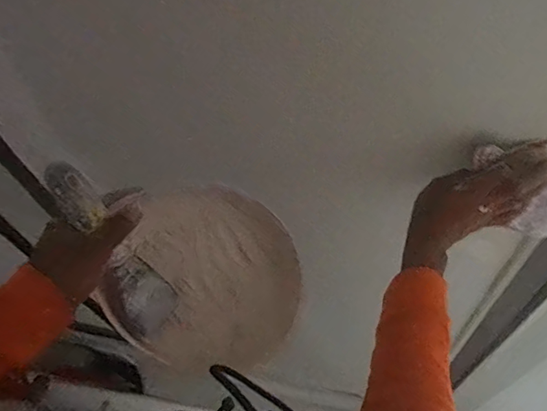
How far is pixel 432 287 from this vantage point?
1.573 feet

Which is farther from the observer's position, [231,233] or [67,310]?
[231,233]

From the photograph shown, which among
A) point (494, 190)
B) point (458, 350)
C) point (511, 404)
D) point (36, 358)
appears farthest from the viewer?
point (511, 404)

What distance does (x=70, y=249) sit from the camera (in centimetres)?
45.8

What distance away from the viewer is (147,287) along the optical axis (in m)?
0.513

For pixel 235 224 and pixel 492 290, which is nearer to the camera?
pixel 235 224

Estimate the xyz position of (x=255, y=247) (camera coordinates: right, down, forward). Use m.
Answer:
(-0.019, 0.049, 0.557)

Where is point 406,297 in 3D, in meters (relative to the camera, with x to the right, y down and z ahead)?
(0.142, 0.099, 0.492)

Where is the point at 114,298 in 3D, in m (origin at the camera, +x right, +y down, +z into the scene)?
(-0.152, 0.091, 0.487)

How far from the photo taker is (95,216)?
18.08 inches

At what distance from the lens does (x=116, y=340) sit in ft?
1.610

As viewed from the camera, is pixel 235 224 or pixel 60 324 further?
pixel 235 224

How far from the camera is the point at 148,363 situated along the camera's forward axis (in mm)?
509

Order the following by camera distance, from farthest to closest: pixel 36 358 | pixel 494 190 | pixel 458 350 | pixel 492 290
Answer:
pixel 458 350, pixel 492 290, pixel 494 190, pixel 36 358

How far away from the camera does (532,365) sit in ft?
3.243

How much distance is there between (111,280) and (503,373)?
98.7 cm

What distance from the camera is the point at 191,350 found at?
533 mm

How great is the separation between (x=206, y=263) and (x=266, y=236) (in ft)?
0.239

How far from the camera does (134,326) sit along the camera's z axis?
0.504 meters

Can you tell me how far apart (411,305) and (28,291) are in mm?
358

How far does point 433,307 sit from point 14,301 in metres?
0.383

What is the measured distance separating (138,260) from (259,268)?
13.3 centimetres

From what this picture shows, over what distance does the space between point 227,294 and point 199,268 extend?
0.043 metres
